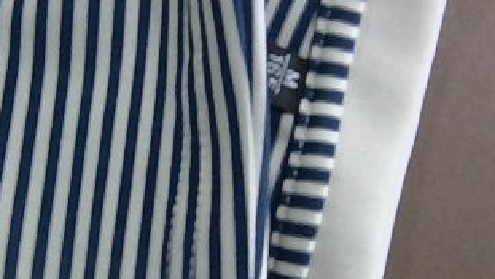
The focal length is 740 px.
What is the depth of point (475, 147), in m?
0.19
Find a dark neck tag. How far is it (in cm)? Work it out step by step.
Pixel: (285, 67)
Edges: (284, 110), (288, 51)
Apparent size = √((288 − 284)² + (110 − 51)²) = 59 px
Physical size ≈ 1.5 cm
Depth = focal length × physical size / apparent size = 740 × 1.5 / 59 = 18.8 cm
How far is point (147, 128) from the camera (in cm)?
17.9
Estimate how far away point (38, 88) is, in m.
0.18
